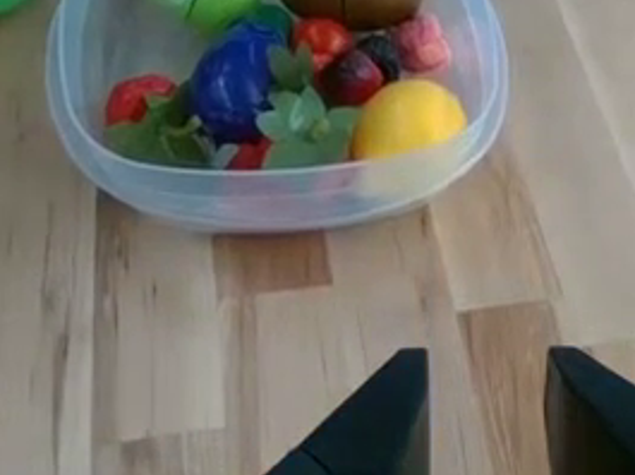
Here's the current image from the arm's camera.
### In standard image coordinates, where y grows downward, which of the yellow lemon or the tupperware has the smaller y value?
The tupperware.

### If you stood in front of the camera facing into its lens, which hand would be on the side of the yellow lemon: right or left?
Left.

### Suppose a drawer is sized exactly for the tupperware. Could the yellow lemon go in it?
Yes.

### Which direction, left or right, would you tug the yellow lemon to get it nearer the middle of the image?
Left.

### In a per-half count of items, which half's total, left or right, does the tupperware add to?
Left.

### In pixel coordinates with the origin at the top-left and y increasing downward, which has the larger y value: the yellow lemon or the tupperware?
The yellow lemon.

